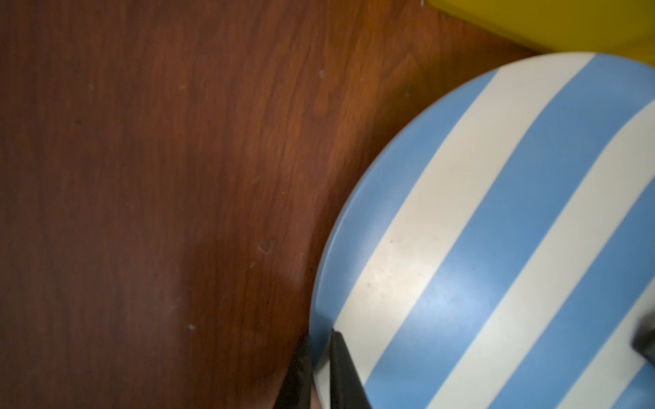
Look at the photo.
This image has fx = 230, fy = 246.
Prompt: From this vantage point, how far off is the point at [346, 366] (m)?
Response: 0.074 m from the camera.

Prompt: Say the depth of the point at [589, 181]. (Unit: m)
Response: That's 0.097 m.

Prompt: Is the point at [434, 236] more distant from the camera than 0.059 m? Yes or no?
Response: yes

Prompt: Could you estimate how far the point at [414, 355] is from the camera (m)?
Response: Roughly 0.104 m.

Prompt: I'm wondering how far the point at [494, 176] is from the point at [589, 181]. (Unit: m)
Response: Approximately 0.040 m.

Prompt: How far back from the lens is the point at [131, 151] (m)?
Response: It's 0.072 m away.

Prompt: Let me check the distance from the point at [131, 151] to the point at [414, 355]. (Unit: m)
Response: approx 0.132 m

Prompt: How far off is the point at [494, 176] from whoever took this picture (m)?
Response: I'd say 0.096 m.

